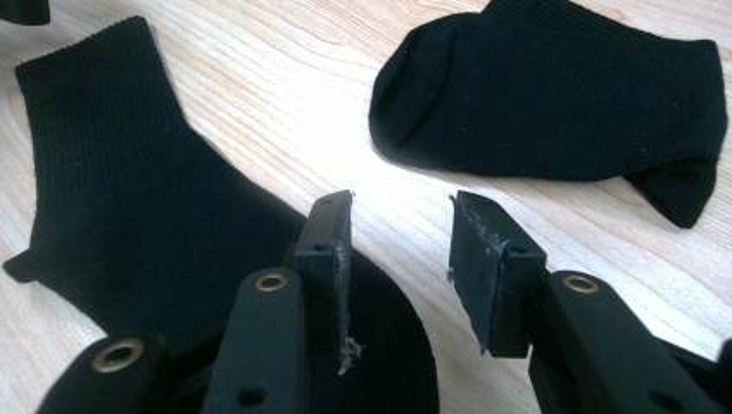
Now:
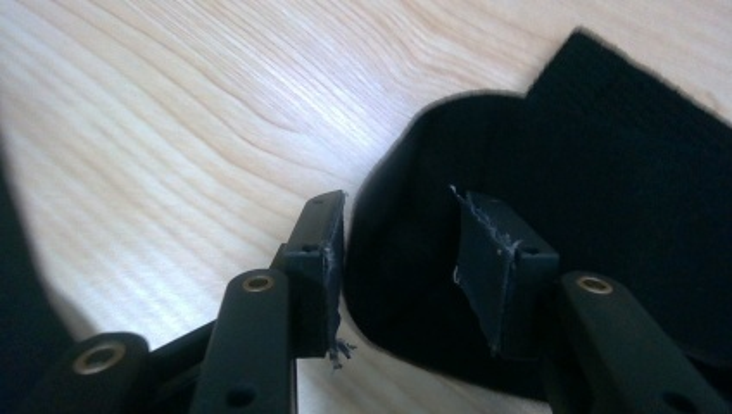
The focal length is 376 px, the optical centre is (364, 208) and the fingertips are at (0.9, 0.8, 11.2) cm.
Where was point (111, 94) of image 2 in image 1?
[226, 33]
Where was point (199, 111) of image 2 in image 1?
[281, 38]
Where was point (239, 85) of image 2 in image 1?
[306, 23]
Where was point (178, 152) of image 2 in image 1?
[268, 59]
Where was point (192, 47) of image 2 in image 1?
[276, 6]
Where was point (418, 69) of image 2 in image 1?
[420, 8]
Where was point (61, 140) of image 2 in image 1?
[197, 58]
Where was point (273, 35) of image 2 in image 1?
out of view
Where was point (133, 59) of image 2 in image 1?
[240, 14]
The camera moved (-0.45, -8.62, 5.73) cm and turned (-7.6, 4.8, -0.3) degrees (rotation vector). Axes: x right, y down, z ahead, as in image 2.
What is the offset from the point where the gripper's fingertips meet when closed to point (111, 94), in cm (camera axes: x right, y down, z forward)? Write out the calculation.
Same point in image 1: (226, 33)
Lens distortion: small
Without the rotation = (226, 33) rotated by (7.6, -4.8, 0.3) degrees = (178, -41)
Parallax in y = -41 - 94 = -135 px
Pixels from centre = -41 - 208 = -249 px
Depth = (focal length * move down - pixels from centre * move ahead) / parallax = (376 * (-8.62) - (-249) * 5.73) / (-135) = (-3241.12 - (-1426.77)) / (-135) = -1814.35 / (-135) = 13.4 cm
Right of the camera = (x - centre x) * depth / focal length = (111 - 364) * 13.4 / 376 = -9.0 cm
Down from the camera = (y - centre y) * depth / focal length = (94 - 208) * 13.4 / 376 = -4.1 cm
From the fingertips = (right, down, depth) - fingertips = (-9.0, -4.1, 13.4) - (0.9, 0.8, 11.2) = (-9.9, -4.9, 2.2) cm
Is that point where the fingertips would close? no
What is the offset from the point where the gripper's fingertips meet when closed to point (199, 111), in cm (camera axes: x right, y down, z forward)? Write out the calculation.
Same point in image 1: (281, 38)
Lens distortion: small
Without the rotation = (281, 38) rotated by (7.6, -4.8, 0.3) degrees = (241, -32)
Parallax in y = -32 - 111 = -143 px
Pixels from centre = -32 - 208 = -240 px
Depth = (focal length * move down - pixels from centre * move ahead) / parallax = (376 * (-8.62) - (-240) * 5.73) / (-143) = (-3241.12 - (-1375.2)) / (-143) = -1865.92 / (-143) = 13.0 cm
Right of the camera = (x - centre x) * depth / focal length = (199 - 364) * 13.0 / 376 = -5.7 cm
Down from the camera = (y - centre y) * depth / focal length = (111 - 208) * 13.0 / 376 = -3.4 cm
From the fingertips = (right, down, depth) - fingertips = (-5.7, -3.4, 13.0) - (0.9, 0.8, 11.2) = (-6.6, -4.2, 1.8) cm
Is that point where the fingertips would close? no
